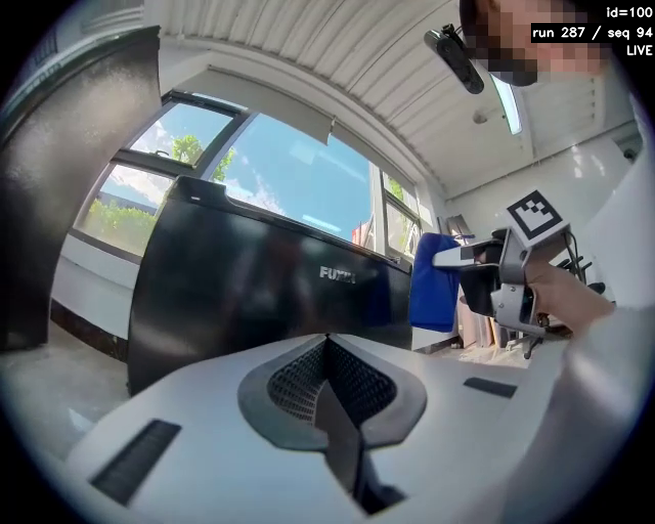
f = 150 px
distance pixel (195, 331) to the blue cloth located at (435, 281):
30 centimeters
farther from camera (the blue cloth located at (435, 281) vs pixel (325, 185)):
Pixel (325, 185)
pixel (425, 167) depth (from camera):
222 centimeters
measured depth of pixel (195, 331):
11 centimeters
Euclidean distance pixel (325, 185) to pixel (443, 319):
166 centimeters
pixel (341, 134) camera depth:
159 centimeters
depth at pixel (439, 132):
169 centimeters
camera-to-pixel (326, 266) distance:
19 centimeters
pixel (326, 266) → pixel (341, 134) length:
209 centimeters
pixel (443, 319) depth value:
18 centimeters
